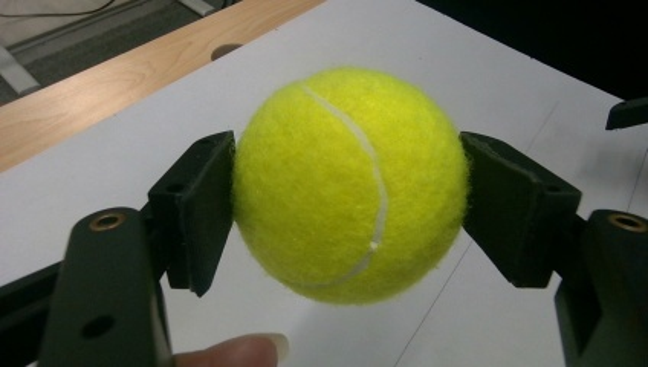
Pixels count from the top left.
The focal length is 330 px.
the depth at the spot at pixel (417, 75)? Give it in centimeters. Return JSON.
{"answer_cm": 36.7}
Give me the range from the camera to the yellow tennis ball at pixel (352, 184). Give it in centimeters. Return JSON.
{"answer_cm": 6.1}
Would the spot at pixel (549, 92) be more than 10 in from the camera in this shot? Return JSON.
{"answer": true}
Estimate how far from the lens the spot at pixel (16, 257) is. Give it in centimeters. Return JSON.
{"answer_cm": 21.4}
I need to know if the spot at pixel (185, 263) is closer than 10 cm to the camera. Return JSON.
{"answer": true}
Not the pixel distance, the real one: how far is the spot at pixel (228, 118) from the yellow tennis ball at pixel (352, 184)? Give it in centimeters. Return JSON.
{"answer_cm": 26.3}
